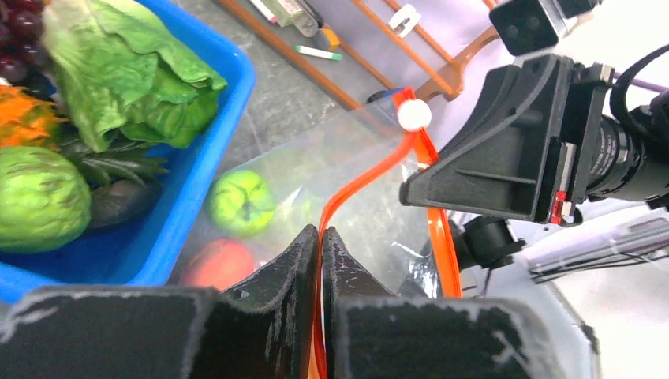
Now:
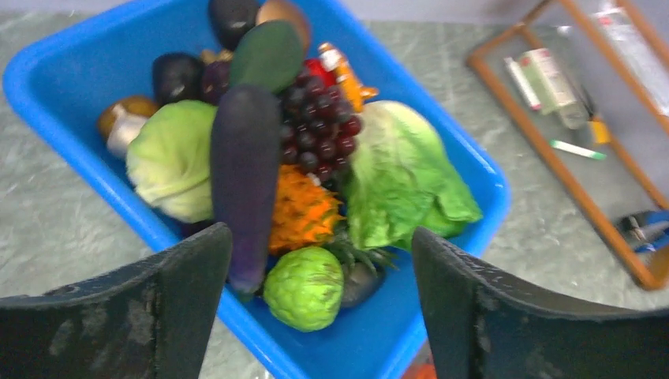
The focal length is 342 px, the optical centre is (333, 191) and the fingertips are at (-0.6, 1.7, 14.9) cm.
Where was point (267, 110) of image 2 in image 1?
out of view
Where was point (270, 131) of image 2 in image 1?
out of view
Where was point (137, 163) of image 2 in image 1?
out of view
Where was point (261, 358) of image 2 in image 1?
out of view
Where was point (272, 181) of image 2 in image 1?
out of view
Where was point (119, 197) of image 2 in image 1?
out of view
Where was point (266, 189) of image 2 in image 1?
out of view
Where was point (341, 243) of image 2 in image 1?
[79, 155]
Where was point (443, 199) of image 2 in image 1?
[167, 56]
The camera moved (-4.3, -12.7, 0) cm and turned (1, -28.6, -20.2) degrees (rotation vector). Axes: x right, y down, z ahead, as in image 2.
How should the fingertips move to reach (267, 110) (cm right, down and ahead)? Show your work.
Same point in image 1: out of view, so can't triangulate
Depth ~ 22.5 cm
Right of the camera = (x - centre x) * depth / focal length = (267 - 333) * 22.5 / 342 = -4.3 cm
Down from the camera = (y - centre y) * depth / focal length = (110 - 191) * 22.5 / 342 = -5.3 cm
Offset = (right, down, depth) - fingertips = (-4.3, -5.3, 22.5) - (-0.6, 1.7, 14.9) = (-3.7, -7.0, 7.6) cm
If I closed now, would that point be between the fingertips? no
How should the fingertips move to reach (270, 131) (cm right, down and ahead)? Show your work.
Same point in image 1: out of view, so can't triangulate
Depth ~ 22.9 cm
Right of the camera = (x - centre x) * depth / focal length = (270 - 333) * 22.9 / 342 = -4.2 cm
Down from the camera = (y - centre y) * depth / focal length = (131 - 191) * 22.9 / 342 = -4.0 cm
Offset = (right, down, depth) - fingertips = (-4.2, -4.0, 22.9) - (-0.6, 1.7, 14.9) = (-3.6, -5.7, 8.0) cm
If I closed now, would that point be between the fingertips? no
